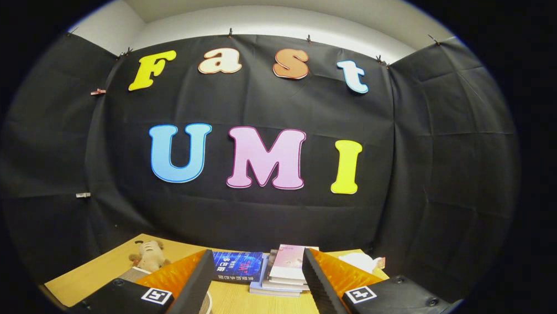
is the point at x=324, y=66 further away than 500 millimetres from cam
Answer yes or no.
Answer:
Yes.
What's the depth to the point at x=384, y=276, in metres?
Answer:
0.449 metres.
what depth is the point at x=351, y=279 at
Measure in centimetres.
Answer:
7.7 centimetres.
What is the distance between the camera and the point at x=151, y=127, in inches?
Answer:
29.6 inches.
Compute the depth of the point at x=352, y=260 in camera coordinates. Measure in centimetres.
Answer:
46.2 centimetres.
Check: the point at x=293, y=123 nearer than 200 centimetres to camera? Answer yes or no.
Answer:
Yes.
